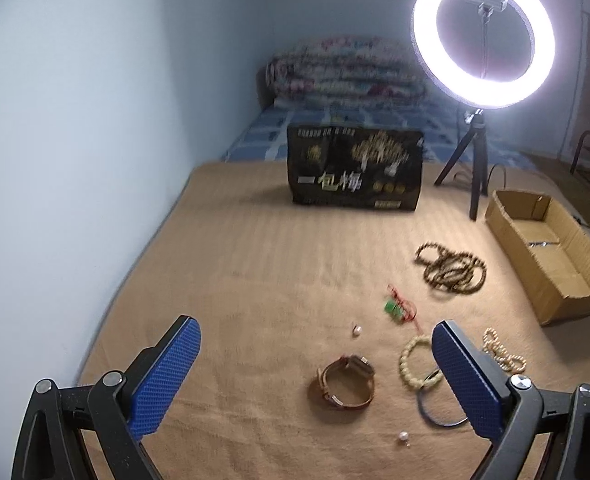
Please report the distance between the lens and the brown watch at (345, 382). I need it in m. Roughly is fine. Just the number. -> 0.26
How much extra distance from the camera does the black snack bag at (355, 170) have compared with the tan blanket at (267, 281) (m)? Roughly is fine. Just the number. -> 0.09
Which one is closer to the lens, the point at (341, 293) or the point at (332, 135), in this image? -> point at (341, 293)
